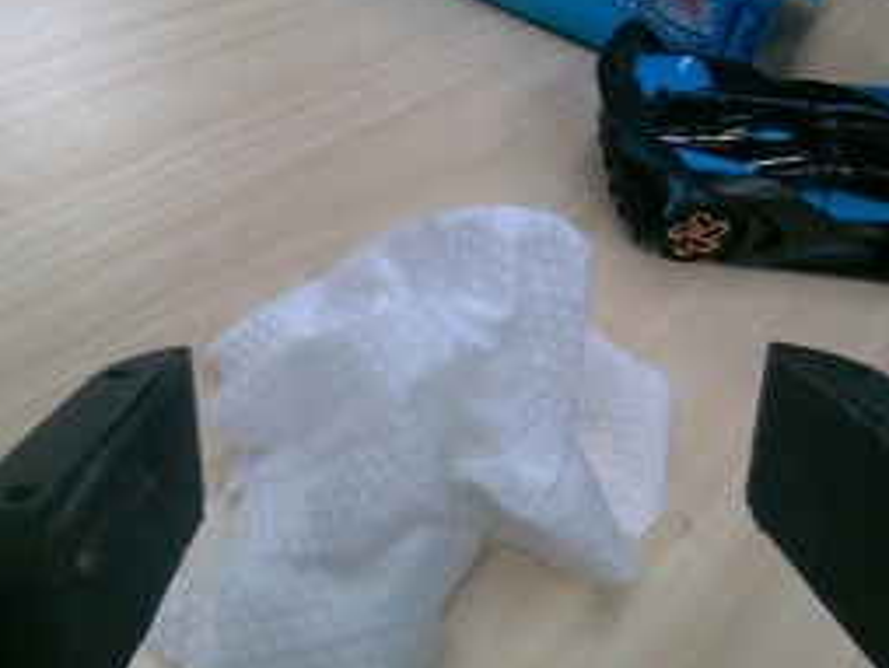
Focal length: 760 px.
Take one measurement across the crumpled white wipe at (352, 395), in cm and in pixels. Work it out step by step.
Real size ≈ 7.2 cm
Edge pixels: (299, 286), (451, 597)
Size in pixels = √((451 - 299)² + (597 - 286)²) = 346 px
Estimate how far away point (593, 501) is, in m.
0.14
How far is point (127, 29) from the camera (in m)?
0.24
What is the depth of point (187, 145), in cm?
21.5
